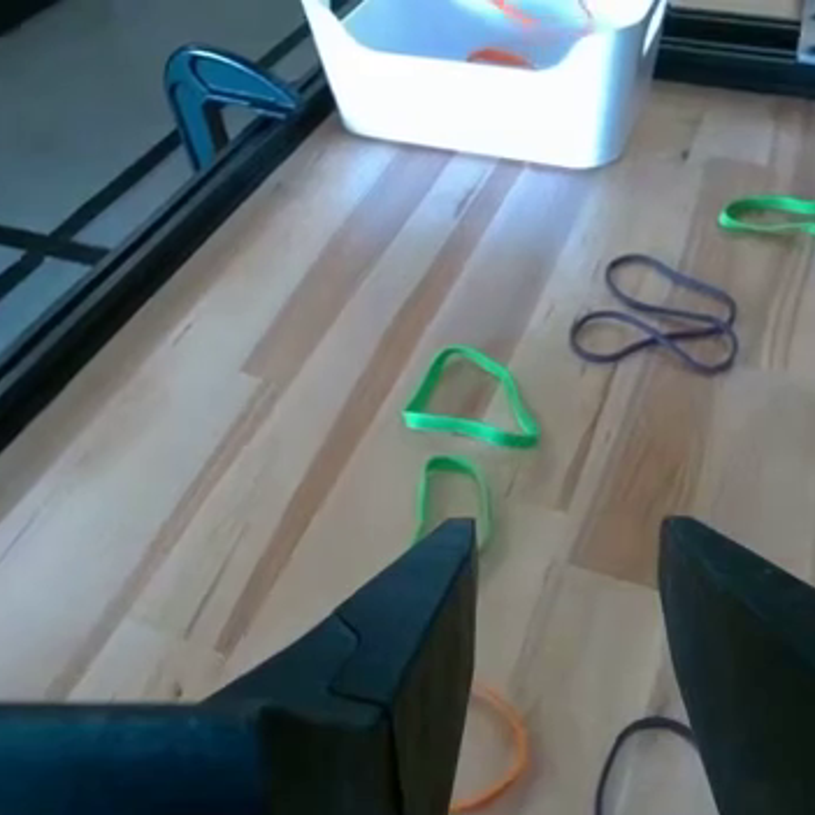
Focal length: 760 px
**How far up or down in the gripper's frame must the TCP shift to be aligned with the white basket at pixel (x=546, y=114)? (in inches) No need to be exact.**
3 up

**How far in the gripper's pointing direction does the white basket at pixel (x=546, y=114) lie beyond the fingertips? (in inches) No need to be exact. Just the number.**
14

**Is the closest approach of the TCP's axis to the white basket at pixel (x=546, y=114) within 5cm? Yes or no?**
no

